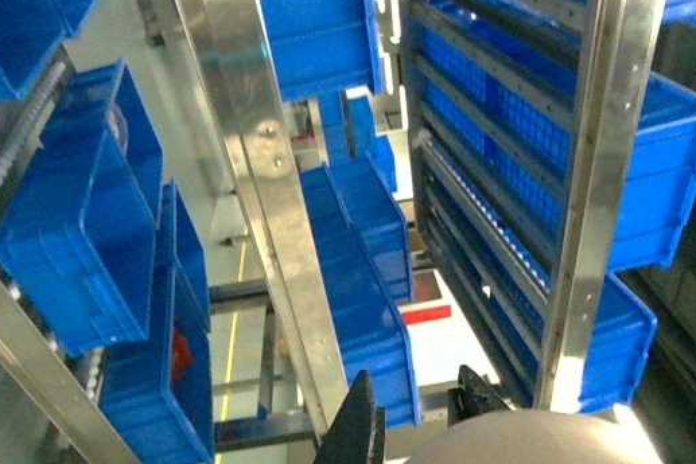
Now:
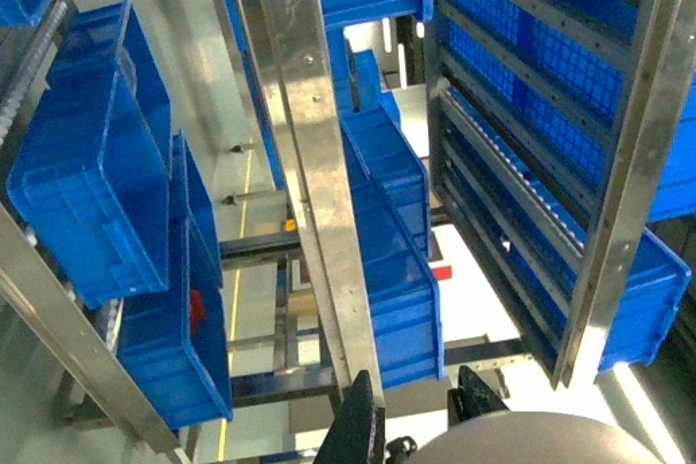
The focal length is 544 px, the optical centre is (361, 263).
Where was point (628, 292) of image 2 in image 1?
[596, 339]
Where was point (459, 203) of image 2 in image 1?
[443, 249]
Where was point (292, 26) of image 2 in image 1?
[251, 98]
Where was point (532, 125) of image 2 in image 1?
[502, 177]
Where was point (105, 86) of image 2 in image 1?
[93, 145]
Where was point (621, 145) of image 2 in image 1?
[572, 202]
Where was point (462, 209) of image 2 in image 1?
[445, 254]
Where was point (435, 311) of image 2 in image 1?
[407, 358]
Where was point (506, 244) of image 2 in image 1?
[486, 290]
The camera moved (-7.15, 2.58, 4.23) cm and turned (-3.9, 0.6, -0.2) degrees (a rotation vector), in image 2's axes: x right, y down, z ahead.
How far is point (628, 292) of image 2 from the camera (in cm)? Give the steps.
Same point in image 1: (596, 339)
Lens distortion: small
Corrected for the turn = (596, 339) rotated by (3.9, -0.6, 0.2) degrees = (587, 302)
Disparity in x = 587 - 628 = -41 px
Pixels from centre = 587 - 361 = 226 px
Depth = (focal length * move right - pixels from centre * move ahead) / disparity = (544 * (-7.15) - 226 * 4.23) / (-41) = (-3889.6 - 955.98) / (-41) = -4845.58 / (-41) = 118.2 cm
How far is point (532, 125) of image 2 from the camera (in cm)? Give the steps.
Same point in image 1: (502, 177)
Lens distortion: small
Corrected for the turn = (502, 177) rotated by (3.9, -0.6, 0.2) degrees = (498, 139)
Disparity in x = 498 - 532 = -34 px
Pixels from centre = 498 - 361 = 137 px
Depth = (focal length * move right - pixels from centre * move ahead) / disparity = (544 * (-7.15) - 137 * 4.23) / (-34) = (-3889.6 - 579.51) / (-34) = -4469.11 / (-34) = 131.4 cm
